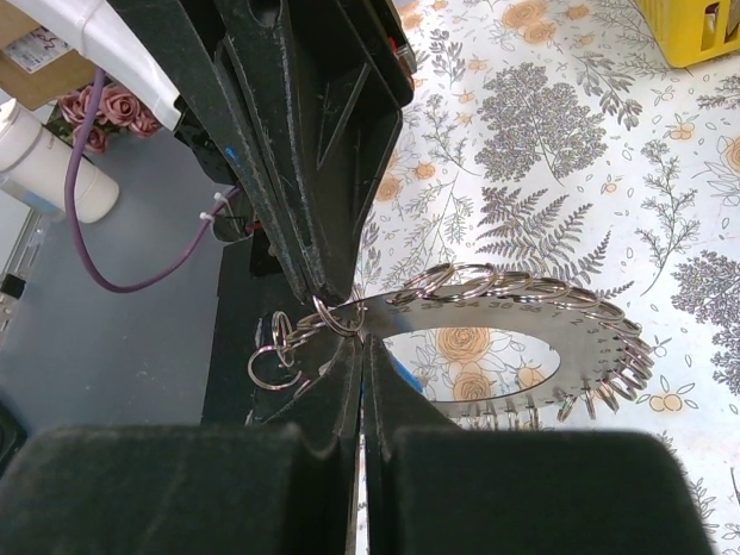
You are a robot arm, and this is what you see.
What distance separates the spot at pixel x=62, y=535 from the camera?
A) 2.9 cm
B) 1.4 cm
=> A)
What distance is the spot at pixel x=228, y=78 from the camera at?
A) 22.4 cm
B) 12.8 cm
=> B)
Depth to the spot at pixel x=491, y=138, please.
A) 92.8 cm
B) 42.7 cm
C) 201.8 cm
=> B)
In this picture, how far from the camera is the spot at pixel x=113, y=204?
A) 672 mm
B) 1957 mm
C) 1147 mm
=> A)
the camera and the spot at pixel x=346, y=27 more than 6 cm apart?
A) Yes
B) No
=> A)
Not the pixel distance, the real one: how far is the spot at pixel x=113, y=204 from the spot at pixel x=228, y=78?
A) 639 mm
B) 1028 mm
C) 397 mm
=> A)
